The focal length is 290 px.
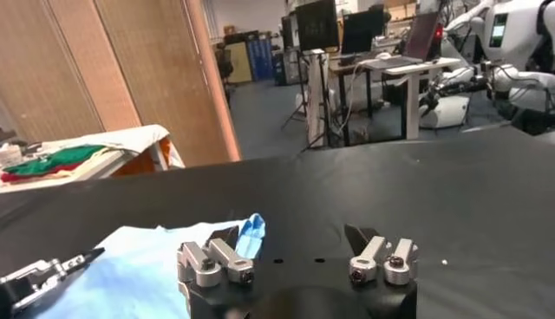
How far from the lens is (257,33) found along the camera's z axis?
19.704ft

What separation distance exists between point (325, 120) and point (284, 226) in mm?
1957

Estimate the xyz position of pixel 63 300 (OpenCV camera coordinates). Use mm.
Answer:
(-289, 182, 378)

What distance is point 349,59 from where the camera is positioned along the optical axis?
2.423 meters

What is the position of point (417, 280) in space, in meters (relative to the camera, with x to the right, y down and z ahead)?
(0.159, 0.134, 0.325)

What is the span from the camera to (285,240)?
1.406ft

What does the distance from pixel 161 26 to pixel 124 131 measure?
2.931 ft

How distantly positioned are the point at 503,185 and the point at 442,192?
0.302 ft

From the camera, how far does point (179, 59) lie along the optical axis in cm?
188.0

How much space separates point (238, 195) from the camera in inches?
22.71

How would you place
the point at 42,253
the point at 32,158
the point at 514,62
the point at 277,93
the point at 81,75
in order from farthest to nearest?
the point at 277,93
the point at 81,75
the point at 514,62
the point at 32,158
the point at 42,253

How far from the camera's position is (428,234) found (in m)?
0.387

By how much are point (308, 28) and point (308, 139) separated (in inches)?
47.62

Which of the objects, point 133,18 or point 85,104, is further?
point 85,104

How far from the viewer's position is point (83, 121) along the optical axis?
83.39 inches

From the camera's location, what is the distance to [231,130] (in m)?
1.667

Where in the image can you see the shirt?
(129,255)

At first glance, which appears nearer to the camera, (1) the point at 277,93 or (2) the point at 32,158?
(2) the point at 32,158
